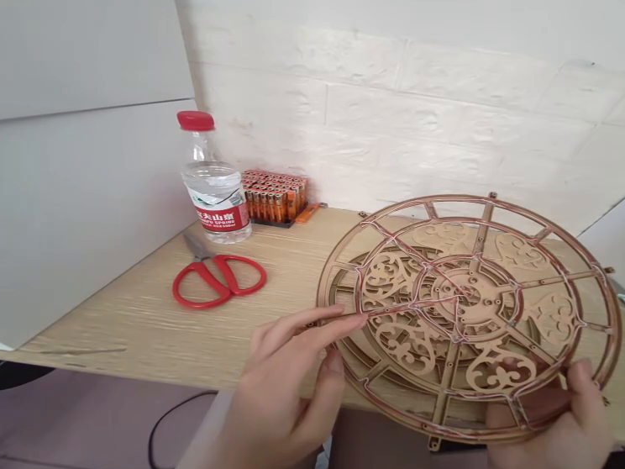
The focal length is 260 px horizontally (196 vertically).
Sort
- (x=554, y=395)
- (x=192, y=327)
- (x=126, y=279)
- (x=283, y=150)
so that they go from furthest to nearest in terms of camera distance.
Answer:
(x=283, y=150) > (x=126, y=279) > (x=192, y=327) > (x=554, y=395)

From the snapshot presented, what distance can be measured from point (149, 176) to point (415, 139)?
1.288ft

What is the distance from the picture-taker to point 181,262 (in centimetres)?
39.9

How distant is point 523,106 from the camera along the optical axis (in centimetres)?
31.6

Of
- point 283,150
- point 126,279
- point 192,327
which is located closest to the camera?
point 192,327

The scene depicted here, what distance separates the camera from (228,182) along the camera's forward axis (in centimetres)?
35.6

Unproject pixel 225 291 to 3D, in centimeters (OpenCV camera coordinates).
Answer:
(-9.8, 9.0, 34.7)

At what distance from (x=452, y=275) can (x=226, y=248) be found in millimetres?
322

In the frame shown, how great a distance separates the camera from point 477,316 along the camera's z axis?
0.21 metres

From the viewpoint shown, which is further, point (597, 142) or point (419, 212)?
point (419, 212)

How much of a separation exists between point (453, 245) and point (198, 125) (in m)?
0.30

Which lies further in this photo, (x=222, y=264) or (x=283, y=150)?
(x=283, y=150)

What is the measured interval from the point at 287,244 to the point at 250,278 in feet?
0.31

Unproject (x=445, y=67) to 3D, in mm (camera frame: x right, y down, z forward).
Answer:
(174, -293, 312)

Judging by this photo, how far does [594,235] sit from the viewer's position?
362 millimetres

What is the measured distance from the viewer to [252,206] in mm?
462

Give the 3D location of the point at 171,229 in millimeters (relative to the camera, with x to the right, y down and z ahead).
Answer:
(-204, -10, 454)

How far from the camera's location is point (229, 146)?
19.95 inches

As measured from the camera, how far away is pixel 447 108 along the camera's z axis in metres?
0.35

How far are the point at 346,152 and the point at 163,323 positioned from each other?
15.51 inches

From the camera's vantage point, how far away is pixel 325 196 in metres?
0.54

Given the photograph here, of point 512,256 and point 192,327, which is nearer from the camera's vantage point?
point 512,256

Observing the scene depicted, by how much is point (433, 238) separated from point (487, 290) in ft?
0.26
